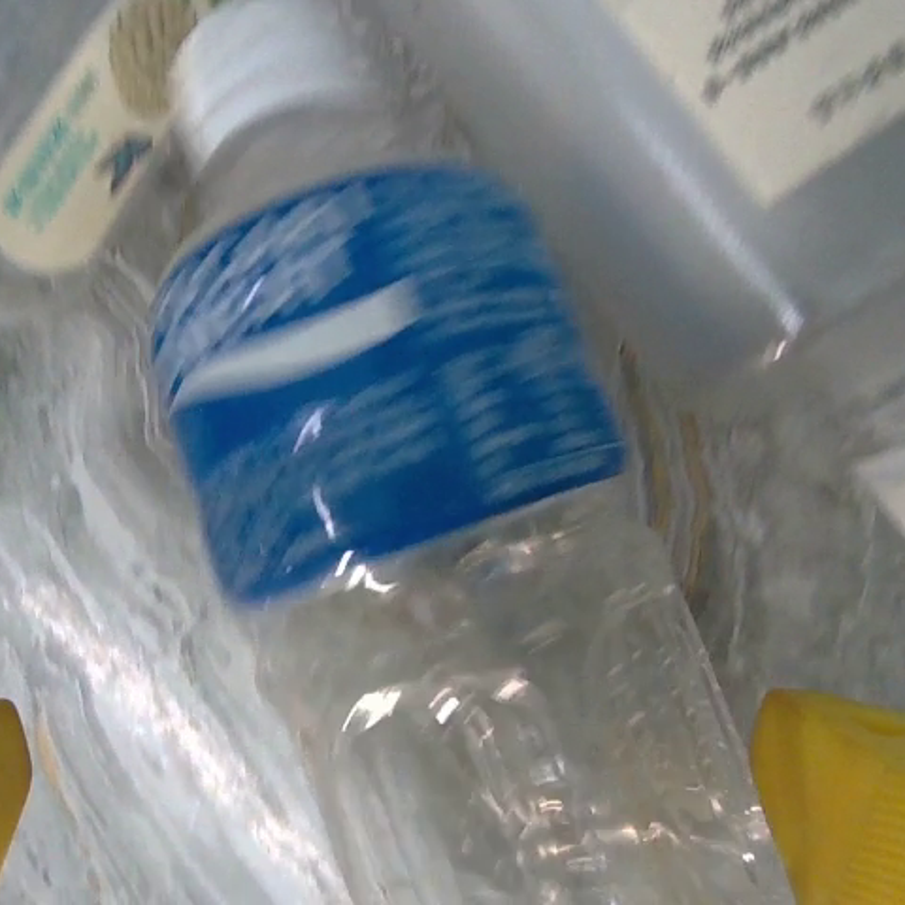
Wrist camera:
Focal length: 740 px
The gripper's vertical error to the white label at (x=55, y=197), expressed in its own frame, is 0.058 metres up.
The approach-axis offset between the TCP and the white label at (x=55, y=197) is 0.065 metres.
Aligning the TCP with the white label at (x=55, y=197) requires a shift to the left.
